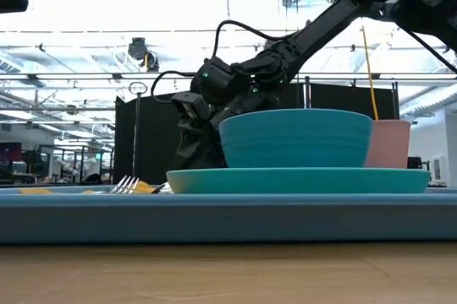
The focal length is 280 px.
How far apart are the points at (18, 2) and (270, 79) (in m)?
0.32
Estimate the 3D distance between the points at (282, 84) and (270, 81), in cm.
3.6
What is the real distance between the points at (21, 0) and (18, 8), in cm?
1.3
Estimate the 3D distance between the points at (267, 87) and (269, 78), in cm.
3.6
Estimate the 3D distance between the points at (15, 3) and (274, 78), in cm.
31.8
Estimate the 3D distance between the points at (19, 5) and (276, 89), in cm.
35.5
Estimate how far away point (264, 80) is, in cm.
45.2
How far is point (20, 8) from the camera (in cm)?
23.1
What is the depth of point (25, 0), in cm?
23.3
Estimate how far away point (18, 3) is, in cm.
23.0
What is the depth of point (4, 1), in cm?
21.8
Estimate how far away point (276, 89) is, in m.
0.48
